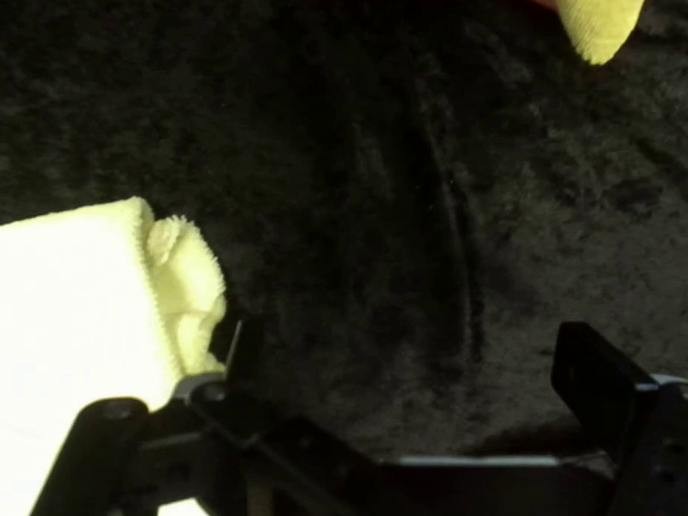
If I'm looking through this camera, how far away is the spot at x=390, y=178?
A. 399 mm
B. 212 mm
B. 212 mm
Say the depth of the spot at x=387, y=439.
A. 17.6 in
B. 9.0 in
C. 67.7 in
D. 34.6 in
B. 9.0 in
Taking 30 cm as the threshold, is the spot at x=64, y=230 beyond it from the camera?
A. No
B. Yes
A. No
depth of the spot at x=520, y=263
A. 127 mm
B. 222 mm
B. 222 mm
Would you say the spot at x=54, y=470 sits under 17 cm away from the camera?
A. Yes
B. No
A. Yes
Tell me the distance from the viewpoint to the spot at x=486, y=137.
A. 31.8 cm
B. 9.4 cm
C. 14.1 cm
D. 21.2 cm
D. 21.2 cm
